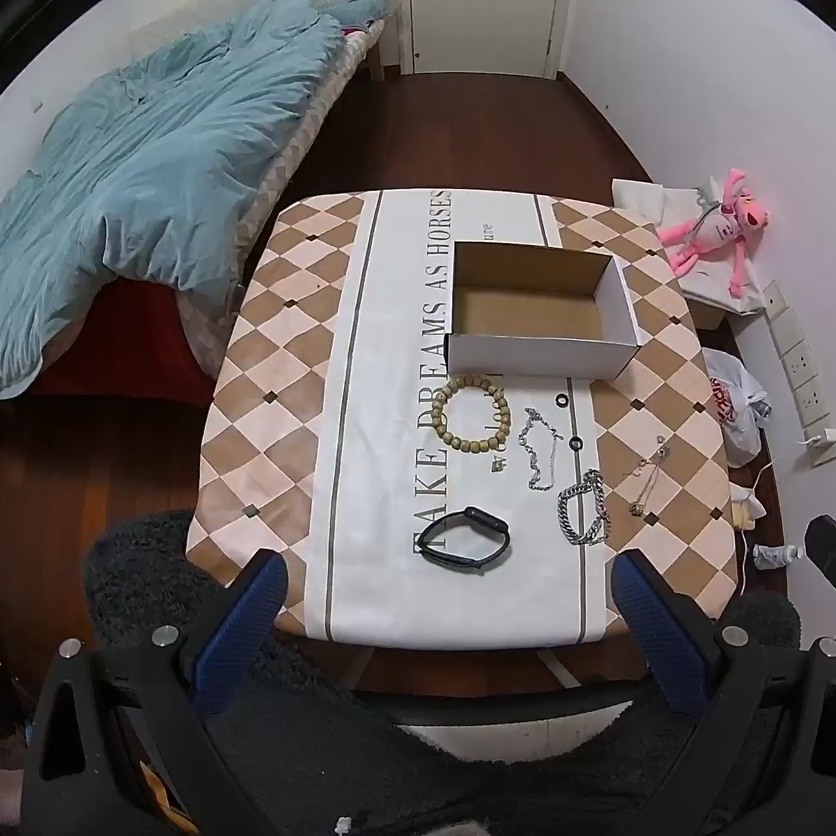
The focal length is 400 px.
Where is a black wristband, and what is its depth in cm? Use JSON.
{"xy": [477, 517], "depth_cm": 33.3}
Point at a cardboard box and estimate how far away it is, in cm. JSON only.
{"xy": [538, 312], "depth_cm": 41.4}
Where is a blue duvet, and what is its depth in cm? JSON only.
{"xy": [191, 166], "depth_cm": 35.0}
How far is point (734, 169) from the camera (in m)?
0.61
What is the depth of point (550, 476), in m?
0.35
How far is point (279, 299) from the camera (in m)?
0.42
